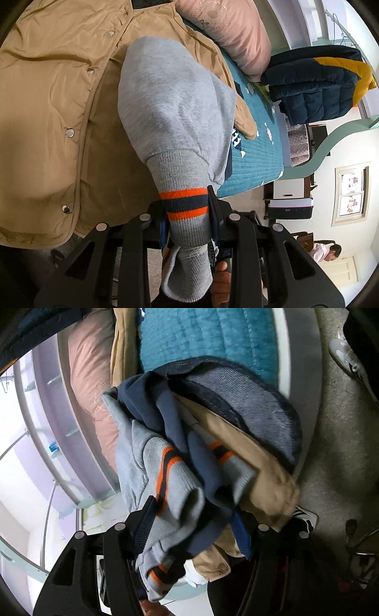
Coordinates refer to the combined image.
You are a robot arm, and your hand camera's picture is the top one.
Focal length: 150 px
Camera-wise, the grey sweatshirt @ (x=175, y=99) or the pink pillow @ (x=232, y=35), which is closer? the grey sweatshirt
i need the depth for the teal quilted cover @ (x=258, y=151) roughly 59.4 cm
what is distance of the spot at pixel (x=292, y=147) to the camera roughly 103.4 cm
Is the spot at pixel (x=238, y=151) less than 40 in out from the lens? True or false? true
